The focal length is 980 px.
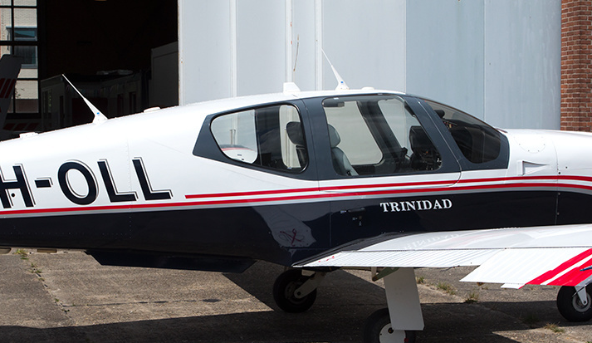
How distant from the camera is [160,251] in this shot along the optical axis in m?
7.12

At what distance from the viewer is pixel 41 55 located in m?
43.6

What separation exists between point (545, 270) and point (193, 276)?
20.7 ft

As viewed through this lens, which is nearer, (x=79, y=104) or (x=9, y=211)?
(x=9, y=211)

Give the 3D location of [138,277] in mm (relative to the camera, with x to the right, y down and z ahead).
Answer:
(-1745, 1175, 10715)

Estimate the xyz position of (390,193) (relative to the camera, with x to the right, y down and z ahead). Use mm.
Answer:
(692, 167, 7261)

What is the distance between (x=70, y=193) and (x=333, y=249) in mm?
1943

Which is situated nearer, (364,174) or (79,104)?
(364,174)

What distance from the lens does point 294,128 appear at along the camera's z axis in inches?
287

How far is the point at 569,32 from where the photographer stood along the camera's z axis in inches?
554

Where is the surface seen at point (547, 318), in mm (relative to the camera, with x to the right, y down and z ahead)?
(2173, 1276, 8599)

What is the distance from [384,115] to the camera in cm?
747

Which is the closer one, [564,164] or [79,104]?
[564,164]

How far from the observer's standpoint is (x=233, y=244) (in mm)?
7155

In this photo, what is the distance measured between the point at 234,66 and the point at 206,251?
6403mm

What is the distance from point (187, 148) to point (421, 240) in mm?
1792

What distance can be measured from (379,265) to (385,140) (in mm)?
1198

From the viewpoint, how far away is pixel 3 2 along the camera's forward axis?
42.0 metres

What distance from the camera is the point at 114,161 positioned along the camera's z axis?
6885 millimetres

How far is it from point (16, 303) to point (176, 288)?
5.49ft

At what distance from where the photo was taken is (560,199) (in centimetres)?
782
